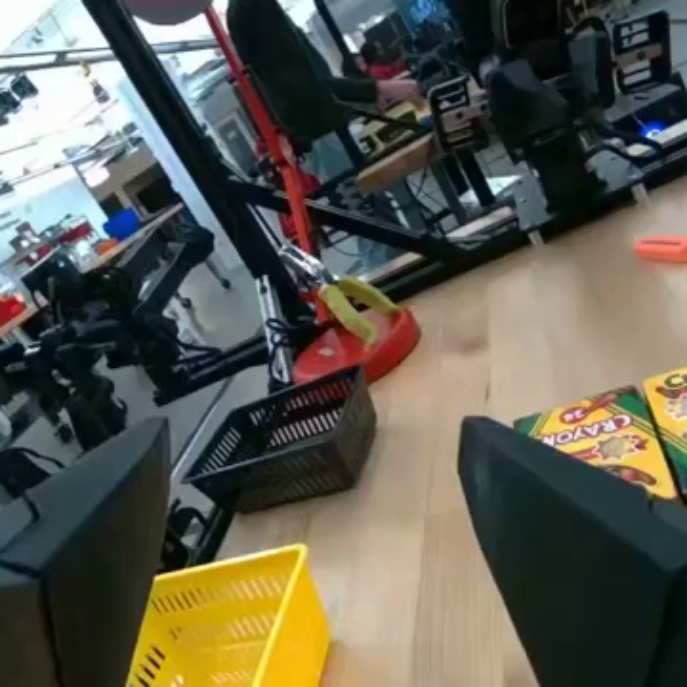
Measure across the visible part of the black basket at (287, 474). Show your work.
Physical size ≈ 15.8 cm
Opposite edges: (190, 482), (374, 419)
Size in the image = √((374 − 190)² + (482 − 419)²) = 194 px
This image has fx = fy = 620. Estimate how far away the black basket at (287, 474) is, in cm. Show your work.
Distance = focal length × physical size ÷ size in the image = 620 × 15.8 ÷ 194 = 50.5 cm
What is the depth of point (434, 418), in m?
0.493
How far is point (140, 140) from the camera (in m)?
5.326
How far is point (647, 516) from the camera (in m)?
0.069
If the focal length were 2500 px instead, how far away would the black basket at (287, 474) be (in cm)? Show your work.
Distance = focal length × physical size ÷ size in the image = 2500 × 15.8 ÷ 194 = 203.6 cm
